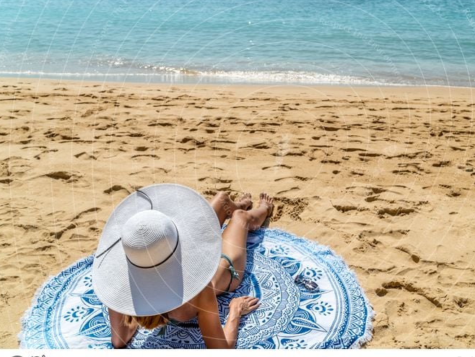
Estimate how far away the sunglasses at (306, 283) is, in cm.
324.7
